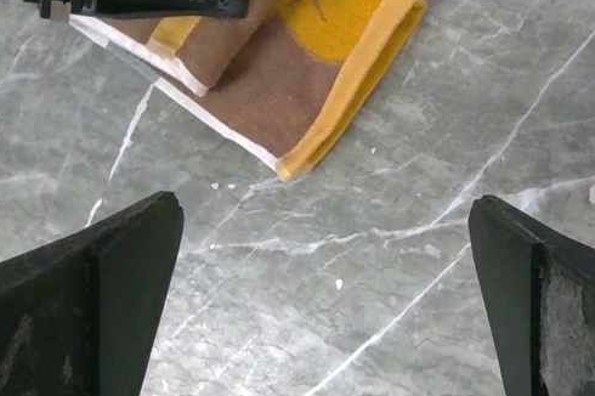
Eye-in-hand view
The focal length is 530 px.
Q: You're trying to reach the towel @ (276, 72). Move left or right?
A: left
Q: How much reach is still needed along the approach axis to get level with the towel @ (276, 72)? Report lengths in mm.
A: 141 mm
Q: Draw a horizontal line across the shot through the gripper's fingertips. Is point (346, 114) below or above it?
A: above
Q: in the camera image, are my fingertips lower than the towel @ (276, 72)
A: yes
